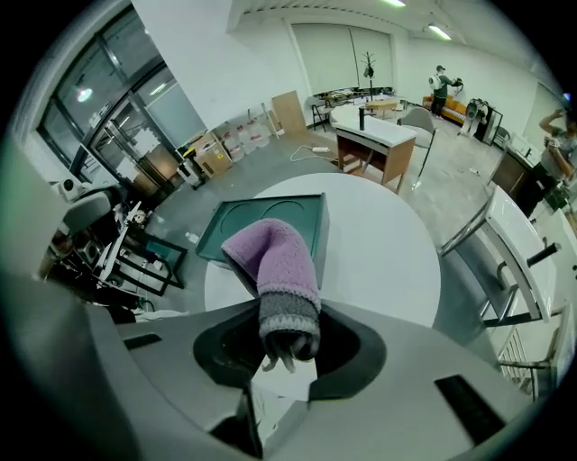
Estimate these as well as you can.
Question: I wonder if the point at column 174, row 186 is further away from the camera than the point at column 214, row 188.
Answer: yes

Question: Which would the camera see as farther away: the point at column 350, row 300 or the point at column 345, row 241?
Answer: the point at column 345, row 241

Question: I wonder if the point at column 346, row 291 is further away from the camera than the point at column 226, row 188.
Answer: no

